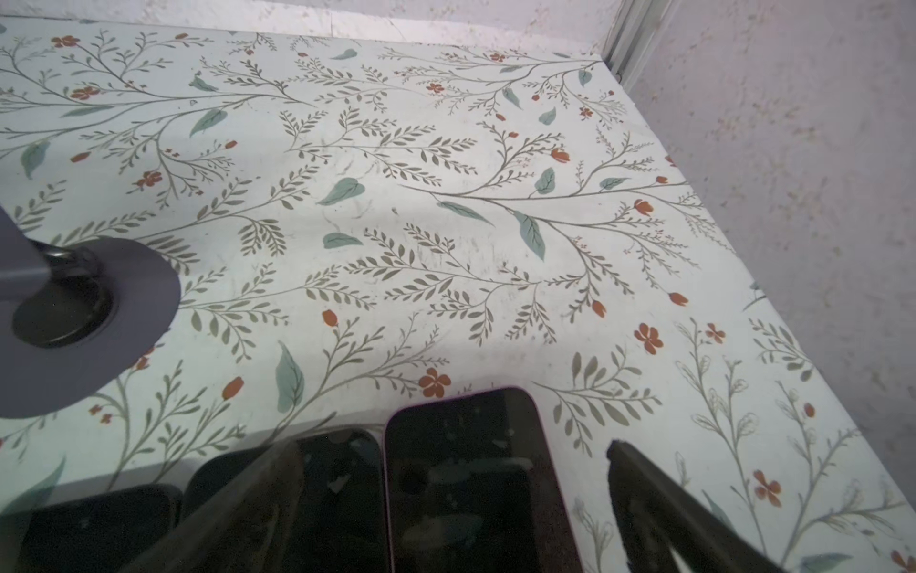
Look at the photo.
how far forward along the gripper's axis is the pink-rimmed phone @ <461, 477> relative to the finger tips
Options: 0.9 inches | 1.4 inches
0.9 inches
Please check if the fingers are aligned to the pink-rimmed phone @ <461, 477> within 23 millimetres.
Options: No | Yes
No
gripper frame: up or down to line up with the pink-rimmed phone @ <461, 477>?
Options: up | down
down
